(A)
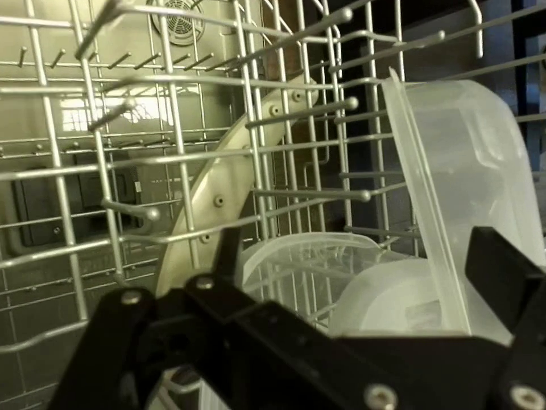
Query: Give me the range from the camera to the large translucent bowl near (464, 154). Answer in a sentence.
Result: The large translucent bowl near (464, 154) sits 0.205m from the camera.
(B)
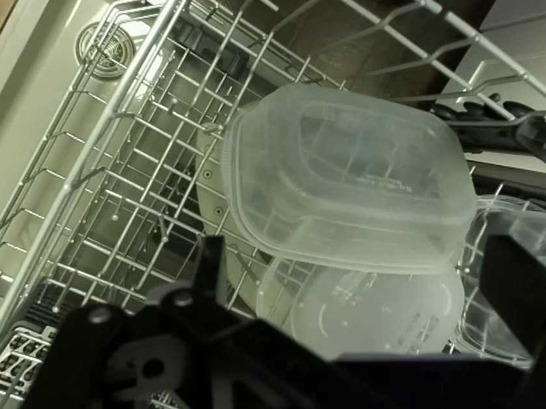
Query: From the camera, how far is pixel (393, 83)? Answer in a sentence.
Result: Relative to the camera, pixel (393, 83) sits at a depth of 0.938m.
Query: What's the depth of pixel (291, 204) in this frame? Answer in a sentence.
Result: From the lens, pixel (291, 204) is about 0.331m away.
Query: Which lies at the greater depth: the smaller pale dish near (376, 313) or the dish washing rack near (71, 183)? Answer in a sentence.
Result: Seen from the camera, of the smaller pale dish near (376, 313) and the dish washing rack near (71, 183) the further one is the smaller pale dish.
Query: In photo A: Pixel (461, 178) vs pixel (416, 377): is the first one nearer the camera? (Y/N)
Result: N
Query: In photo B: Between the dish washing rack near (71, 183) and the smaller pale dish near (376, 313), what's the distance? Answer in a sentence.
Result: The estimated distance from the smaller pale dish near (376, 313) to the dish washing rack near (71, 183) is 0.252m.
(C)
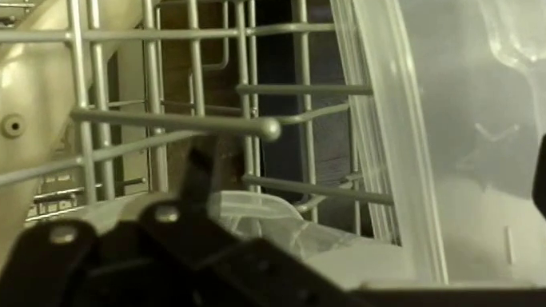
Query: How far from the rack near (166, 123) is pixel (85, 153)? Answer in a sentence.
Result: In the real scene, pixel (85, 153) and the rack near (166, 123) are separated by 0.043m, point to point.
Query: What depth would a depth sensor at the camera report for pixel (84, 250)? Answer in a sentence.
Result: Pixel (84, 250) is at a depth of 0.105m.
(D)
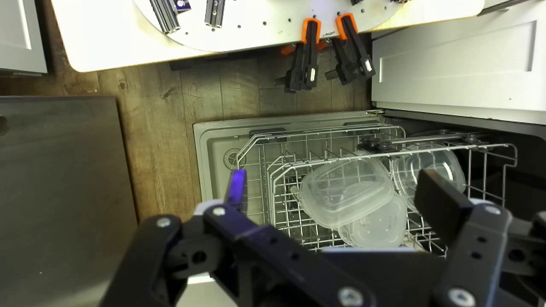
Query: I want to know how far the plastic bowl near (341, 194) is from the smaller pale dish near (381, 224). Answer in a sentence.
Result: The distance from the plastic bowl near (341, 194) to the smaller pale dish near (381, 224) is 0.132m.
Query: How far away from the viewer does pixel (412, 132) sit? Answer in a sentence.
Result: The camera is separated from pixel (412, 132) by 0.990m.
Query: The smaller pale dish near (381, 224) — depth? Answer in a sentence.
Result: From the lens, the smaller pale dish near (381, 224) is about 0.745m away.
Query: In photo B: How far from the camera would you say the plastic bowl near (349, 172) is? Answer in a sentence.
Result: The plastic bowl near (349, 172) lies at roughly 0.348m from the camera.
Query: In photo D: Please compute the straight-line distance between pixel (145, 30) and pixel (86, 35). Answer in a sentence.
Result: The segment joining pixel (145, 30) and pixel (86, 35) has a length of 0.072m.
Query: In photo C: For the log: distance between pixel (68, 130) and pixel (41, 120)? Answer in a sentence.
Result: Pixel (41, 120) lies at a distance from pixel (68, 130) of about 0.015m.
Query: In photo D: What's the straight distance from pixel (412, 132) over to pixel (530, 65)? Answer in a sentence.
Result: The distance separating pixel (412, 132) and pixel (530, 65) is roughly 0.442m.
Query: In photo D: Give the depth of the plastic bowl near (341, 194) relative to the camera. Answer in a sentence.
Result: From the lens, the plastic bowl near (341, 194) is about 0.710m away.
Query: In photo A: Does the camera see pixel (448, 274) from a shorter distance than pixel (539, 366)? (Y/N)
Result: N
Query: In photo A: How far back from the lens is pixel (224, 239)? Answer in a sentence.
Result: The camera sees pixel (224, 239) at a depth of 0.147m.
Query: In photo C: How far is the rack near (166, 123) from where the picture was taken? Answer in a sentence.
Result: The estimated depth of the rack near (166, 123) from the camera is 0.167m.
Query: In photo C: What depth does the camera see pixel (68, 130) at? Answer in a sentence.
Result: From where the picture was taken, pixel (68, 130) is about 0.244m away.
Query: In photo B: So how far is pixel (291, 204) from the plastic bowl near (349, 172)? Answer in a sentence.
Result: The 3D distance between pixel (291, 204) and the plastic bowl near (349, 172) comes to 0.052m.
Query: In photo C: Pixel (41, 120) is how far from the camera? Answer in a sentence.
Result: Looking through the camera, pixel (41, 120) is about 0.231m away.
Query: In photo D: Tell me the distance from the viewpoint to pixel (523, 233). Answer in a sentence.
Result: The estimated depth of pixel (523, 233) from the camera is 0.112m.
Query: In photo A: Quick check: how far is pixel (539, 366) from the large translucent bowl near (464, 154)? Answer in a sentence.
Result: Taking depth into account, pixel (539, 366) and the large translucent bowl near (464, 154) are 0.148m apart.
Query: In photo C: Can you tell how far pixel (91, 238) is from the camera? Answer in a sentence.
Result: The scene depth at pixel (91, 238) is 0.110m.
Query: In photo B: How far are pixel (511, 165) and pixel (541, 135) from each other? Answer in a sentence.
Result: The straight-line distance between pixel (511, 165) and pixel (541, 135) is 0.143m.
